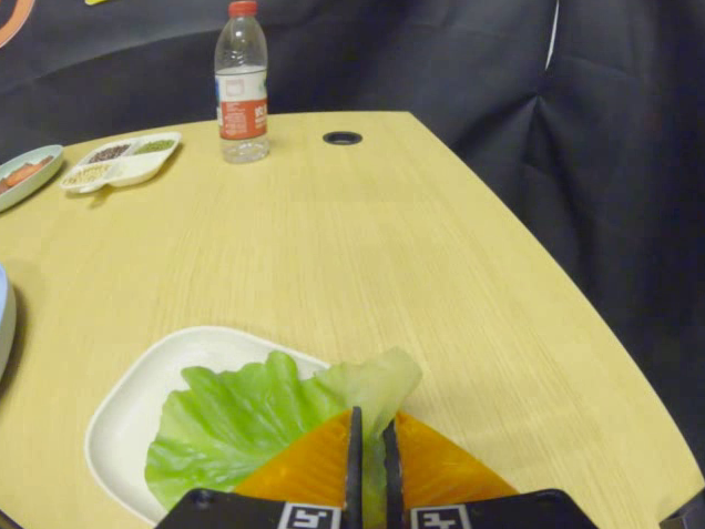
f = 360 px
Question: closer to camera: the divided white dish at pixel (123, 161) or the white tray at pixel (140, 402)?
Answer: The nearer one is the white tray.

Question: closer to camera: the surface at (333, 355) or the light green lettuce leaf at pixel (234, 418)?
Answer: The nearer one is the light green lettuce leaf at pixel (234, 418).

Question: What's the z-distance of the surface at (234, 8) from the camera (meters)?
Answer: Looks like 0.281 meters.

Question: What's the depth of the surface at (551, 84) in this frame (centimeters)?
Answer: Looks like 63.6 centimeters.

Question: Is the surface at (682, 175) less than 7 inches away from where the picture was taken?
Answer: no

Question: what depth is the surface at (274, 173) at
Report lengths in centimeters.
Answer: Its depth is about 40.6 centimeters.

